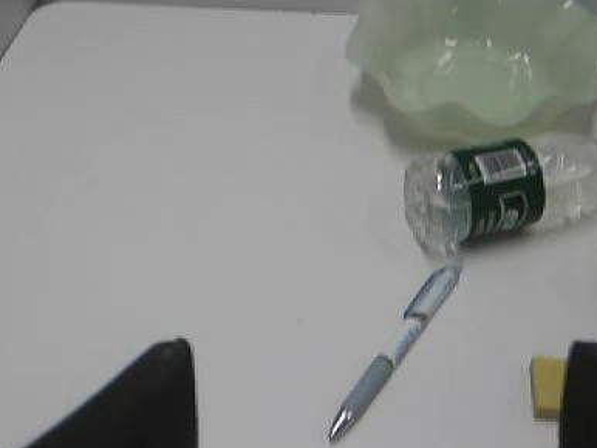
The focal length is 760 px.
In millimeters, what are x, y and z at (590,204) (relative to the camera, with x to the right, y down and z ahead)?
(198, -13, 505)

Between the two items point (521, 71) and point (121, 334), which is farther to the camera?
point (521, 71)

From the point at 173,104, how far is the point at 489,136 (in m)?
0.252

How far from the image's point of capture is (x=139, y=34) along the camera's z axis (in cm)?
69.0

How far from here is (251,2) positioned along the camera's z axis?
71.3cm

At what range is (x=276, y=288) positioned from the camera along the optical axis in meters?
0.484

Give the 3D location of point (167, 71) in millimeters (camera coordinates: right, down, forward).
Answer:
(-110, -129, 650)

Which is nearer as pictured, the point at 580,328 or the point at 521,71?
the point at 580,328

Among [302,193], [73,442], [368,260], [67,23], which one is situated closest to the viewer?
[73,442]

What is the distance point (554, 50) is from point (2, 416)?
0.486 metres

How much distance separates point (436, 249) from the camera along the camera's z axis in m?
0.497

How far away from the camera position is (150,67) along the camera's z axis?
65.4 cm

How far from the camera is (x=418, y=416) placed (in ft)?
1.375

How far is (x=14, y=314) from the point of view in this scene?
0.474 m

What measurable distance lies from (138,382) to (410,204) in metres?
0.413

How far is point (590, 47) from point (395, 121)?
0.167 metres

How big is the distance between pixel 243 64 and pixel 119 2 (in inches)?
6.08

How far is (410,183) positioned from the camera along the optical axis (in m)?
0.497

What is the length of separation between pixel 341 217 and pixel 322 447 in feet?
0.563

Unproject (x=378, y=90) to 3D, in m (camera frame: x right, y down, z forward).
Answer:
(0.066, -0.112, 0.628)

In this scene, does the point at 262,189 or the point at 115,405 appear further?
the point at 262,189

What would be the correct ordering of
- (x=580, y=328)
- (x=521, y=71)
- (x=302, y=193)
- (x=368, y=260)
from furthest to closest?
(x=521, y=71), (x=302, y=193), (x=368, y=260), (x=580, y=328)

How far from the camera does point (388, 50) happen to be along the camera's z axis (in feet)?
2.049
